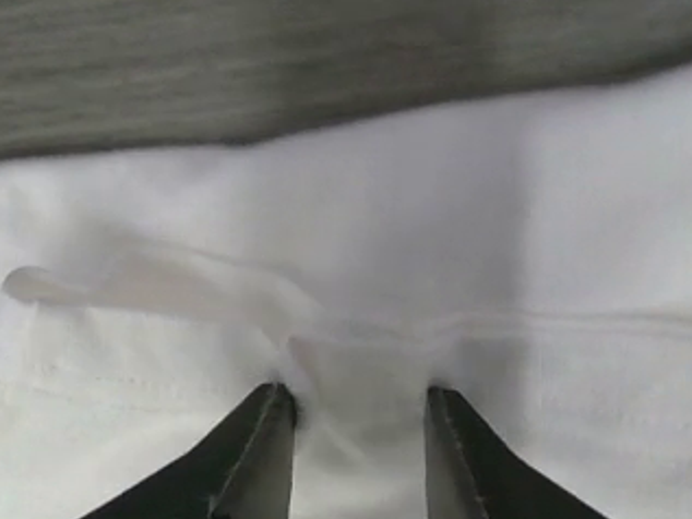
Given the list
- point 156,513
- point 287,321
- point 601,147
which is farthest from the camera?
point 287,321

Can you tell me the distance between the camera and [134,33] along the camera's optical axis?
144 mm

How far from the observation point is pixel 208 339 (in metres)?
0.149

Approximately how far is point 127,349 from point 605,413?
0.274 feet

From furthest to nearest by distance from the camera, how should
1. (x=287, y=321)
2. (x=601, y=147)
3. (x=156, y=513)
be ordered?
(x=287, y=321) > (x=601, y=147) > (x=156, y=513)

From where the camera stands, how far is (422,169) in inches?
5.41

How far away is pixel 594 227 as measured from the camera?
13.0 centimetres

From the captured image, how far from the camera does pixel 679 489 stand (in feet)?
0.457

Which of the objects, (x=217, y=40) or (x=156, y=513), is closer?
(x=156, y=513)

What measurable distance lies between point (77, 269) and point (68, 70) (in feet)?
0.112

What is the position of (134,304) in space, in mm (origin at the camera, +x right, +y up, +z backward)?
(-37, -8, -151)

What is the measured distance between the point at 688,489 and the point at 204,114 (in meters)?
0.103

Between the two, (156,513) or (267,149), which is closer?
(156,513)

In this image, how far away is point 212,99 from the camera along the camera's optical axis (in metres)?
0.145

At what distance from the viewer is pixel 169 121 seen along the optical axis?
14.7cm

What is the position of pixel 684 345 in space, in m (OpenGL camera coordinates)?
(0.053, -0.014, -0.133)

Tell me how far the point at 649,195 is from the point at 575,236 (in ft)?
0.041

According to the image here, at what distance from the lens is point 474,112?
134 millimetres

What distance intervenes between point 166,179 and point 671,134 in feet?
0.263

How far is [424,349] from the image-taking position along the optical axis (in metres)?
0.144

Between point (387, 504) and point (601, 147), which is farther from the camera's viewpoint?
point (387, 504)

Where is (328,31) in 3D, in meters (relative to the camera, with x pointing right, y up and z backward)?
(-0.003, 0.036, -0.138)

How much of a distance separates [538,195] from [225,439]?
5.9cm
